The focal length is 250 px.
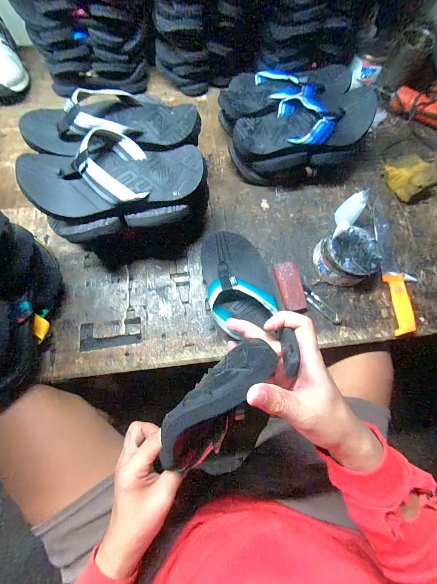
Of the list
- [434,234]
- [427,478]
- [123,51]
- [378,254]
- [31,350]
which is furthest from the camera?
[123,51]

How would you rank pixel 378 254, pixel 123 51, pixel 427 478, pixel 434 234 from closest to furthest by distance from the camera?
pixel 427 478
pixel 378 254
pixel 434 234
pixel 123 51

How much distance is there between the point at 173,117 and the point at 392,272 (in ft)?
1.61

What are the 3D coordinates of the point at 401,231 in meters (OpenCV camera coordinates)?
(0.381, -0.126, 0.524)

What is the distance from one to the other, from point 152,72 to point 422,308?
0.80 metres

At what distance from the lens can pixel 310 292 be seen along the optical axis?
0.47 meters

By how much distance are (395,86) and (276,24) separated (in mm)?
331

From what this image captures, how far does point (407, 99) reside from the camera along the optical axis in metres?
0.61

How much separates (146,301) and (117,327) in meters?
0.06

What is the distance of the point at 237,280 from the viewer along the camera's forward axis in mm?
416

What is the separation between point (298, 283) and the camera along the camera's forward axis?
0.46 m

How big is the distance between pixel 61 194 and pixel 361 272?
493mm

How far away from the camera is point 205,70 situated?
0.61 meters

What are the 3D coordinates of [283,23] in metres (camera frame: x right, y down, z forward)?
(0.147, -0.604, 0.568)

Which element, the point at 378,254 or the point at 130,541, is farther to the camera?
the point at 378,254

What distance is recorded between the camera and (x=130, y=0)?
52.0 cm

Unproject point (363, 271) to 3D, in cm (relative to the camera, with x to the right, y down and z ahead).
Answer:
(24.3, -3.4, 42.1)

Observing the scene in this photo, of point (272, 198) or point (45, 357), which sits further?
point (272, 198)

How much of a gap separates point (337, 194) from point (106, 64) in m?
0.61

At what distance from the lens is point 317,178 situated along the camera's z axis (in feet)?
1.80

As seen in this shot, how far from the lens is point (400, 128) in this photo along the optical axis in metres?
0.63

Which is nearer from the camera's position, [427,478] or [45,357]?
[427,478]

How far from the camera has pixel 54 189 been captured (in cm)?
38.3
